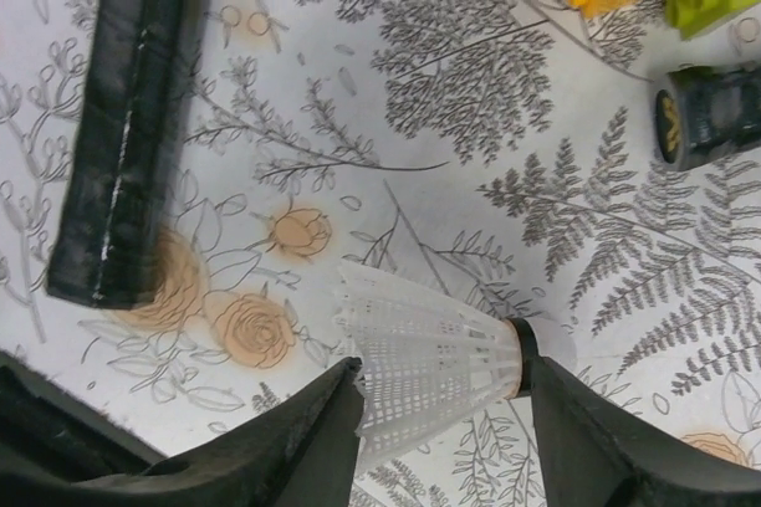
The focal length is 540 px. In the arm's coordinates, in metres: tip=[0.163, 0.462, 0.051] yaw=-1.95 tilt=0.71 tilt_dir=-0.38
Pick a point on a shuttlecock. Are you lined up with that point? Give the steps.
Shuttlecock: pixel (442, 353)
Spot straight below the gripper: (446, 364)
Error right in the picture ≈ -0.001 m
Error up in the picture ≈ 0.003 m
Picture right, in the arm's axes = (cos(yaw), sin(yaw)) = (cos(-1.95), sin(-1.95)) = (-0.370, -0.929)
Picture up, in the arm's axes = (-sin(yaw), cos(yaw)) = (0.929, -0.370)
Move = error right × picture right + error up × picture up = -0.001 × (-0.370, -0.929) + 0.003 × (0.929, -0.370) = (0.003, 0.000) m
Target = tip + move = (0.163, 0.462) + (0.003, 0.000) = (0.166, 0.462) m
Length of the move = √(0.003² + 0.000²) = 0.003 m
Lined up (within 0.02 m)? 0.003 < 0.02, so yes
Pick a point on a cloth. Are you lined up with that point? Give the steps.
Cloth: pixel (419, 131)
Spot straight below the gripper: (446, 364)
Error right in the picture ≈ -0.009 m
Error up in the picture ≈ 0.071 m
Picture right, in the arm's axes = (cos(yaw), sin(yaw)) = (cos(-1.95), sin(-1.95)) = (-0.370, -0.929)
Picture up, in the arm's axes = (-sin(yaw), cos(yaw)) = (0.929, -0.370)
Move = error right × picture right + error up × picture up = -0.009 × (-0.370, -0.929) + 0.071 × (0.929, -0.370) = (0.069, -0.018) m
Target = tip + move = (0.163, 0.462) + (0.069, -0.018) = (0.232, 0.444) m
Length of the move = √(0.069² + (-0.018)²) = 0.071 m
Lined up (within 0.02 m)? 0.071 ≥ 0.02, so no
